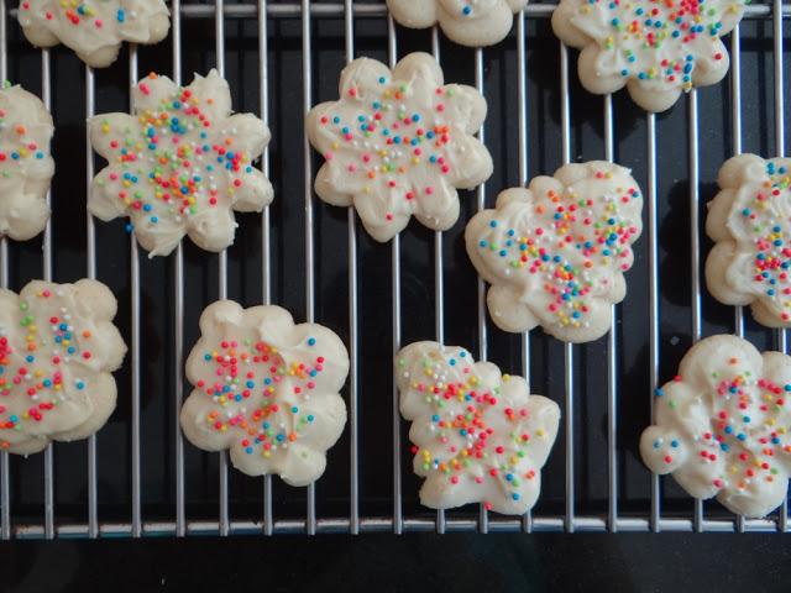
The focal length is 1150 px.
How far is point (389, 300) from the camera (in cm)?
28.0
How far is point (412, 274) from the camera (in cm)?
28.0
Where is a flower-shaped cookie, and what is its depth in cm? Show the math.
Pixel: (399, 145)
Edge pixels: (342, 73), (456, 219)
Span in the image = sqrt((456 - 342)^2 + (219 - 73)^2) = 185 px
Actual span ≈ 4.3 cm
Depth = focal length * actual span / span in the image = 1150 * 4.3 / 185 = 26.7 cm
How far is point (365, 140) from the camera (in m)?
0.267
